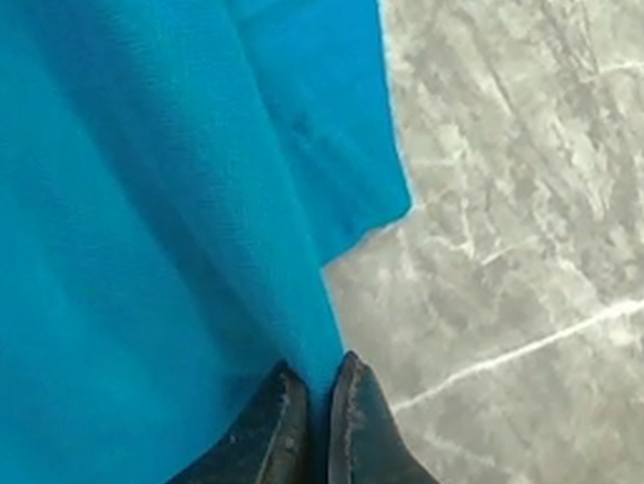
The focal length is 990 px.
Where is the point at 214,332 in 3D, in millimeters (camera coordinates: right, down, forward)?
(-21, 17, 191)

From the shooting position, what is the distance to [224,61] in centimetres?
17.0

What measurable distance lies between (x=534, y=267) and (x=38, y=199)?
162mm

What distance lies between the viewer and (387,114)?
0.870 ft

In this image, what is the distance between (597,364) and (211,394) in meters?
0.166

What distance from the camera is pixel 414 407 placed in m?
0.285

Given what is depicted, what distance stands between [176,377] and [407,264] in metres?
0.101

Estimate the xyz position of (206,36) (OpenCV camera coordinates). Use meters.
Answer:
(-0.020, -0.035, 0.170)

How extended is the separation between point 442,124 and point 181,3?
12.5cm

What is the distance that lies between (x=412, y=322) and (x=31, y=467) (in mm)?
116

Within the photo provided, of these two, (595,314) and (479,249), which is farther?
(595,314)

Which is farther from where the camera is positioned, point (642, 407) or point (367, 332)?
point (642, 407)

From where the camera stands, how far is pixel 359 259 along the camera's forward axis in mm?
272

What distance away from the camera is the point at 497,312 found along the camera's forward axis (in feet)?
0.968

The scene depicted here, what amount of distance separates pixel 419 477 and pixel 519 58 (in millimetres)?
214

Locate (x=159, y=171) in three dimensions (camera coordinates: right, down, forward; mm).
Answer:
(-29, -13, 179)

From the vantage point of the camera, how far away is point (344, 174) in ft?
0.837

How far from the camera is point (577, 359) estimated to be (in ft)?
1.023

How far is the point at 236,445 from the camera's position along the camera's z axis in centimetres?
10.8

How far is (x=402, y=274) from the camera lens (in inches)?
10.96
